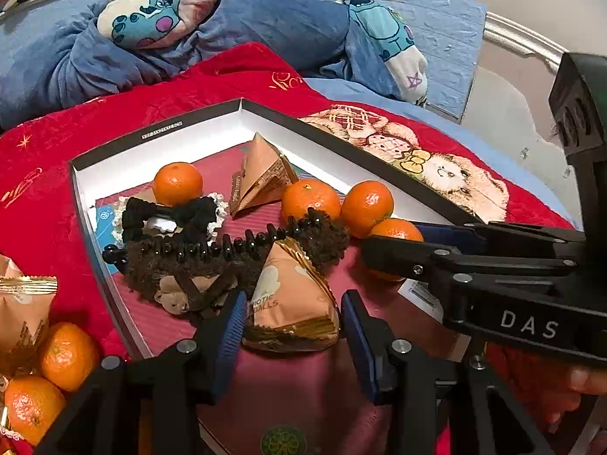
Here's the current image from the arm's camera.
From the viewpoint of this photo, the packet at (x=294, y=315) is 10.3 cm away.
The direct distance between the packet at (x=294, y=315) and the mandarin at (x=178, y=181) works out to 12.5 cm.
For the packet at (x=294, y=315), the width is 3.6 cm.
